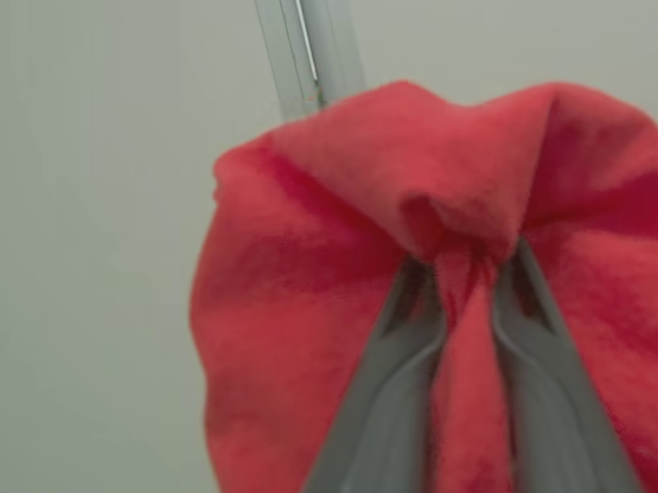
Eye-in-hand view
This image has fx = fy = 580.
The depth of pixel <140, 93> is 43.7 cm.
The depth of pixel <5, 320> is 43.5 cm.
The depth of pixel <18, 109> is 42.2 cm.
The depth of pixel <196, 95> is 44.5 cm.
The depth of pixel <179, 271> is 45.6 cm.
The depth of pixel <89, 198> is 43.8 cm.
